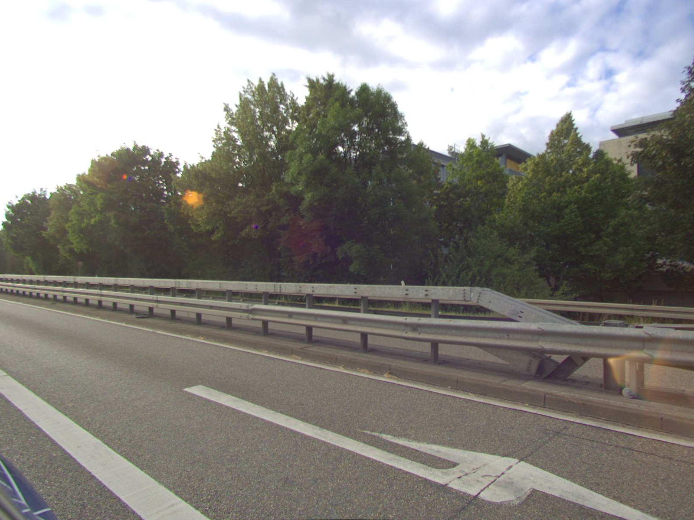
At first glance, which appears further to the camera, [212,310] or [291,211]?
[291,211]

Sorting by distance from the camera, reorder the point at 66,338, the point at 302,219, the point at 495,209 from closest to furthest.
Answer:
the point at 66,338 < the point at 302,219 < the point at 495,209

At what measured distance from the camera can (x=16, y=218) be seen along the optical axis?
61.4 metres

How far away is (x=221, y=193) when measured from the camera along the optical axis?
26.4 m

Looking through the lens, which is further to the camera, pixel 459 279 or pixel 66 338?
pixel 459 279

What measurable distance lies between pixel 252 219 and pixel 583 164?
20.4 meters

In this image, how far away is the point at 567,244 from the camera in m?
25.4

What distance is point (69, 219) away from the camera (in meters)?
51.6

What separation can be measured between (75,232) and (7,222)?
29.2m

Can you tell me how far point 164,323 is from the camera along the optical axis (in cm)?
1071

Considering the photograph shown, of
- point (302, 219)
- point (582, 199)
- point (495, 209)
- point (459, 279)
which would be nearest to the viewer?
point (459, 279)

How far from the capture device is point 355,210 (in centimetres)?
2149

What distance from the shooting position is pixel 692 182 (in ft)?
43.8

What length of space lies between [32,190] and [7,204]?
12.2ft

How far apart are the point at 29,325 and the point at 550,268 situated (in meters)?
23.1

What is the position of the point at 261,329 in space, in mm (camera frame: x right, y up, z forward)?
(-1908, -1517, 9685)

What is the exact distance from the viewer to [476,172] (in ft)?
108

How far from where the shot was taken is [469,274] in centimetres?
1868

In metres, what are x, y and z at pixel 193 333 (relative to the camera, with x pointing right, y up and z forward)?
(-3.30, -1.53, 9.31)

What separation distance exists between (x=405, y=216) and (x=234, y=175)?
36.3 feet

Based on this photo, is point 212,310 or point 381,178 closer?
point 212,310

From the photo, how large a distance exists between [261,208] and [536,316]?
70.4ft

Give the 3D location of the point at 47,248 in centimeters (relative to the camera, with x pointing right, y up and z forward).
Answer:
(-3990, 144, 5791)
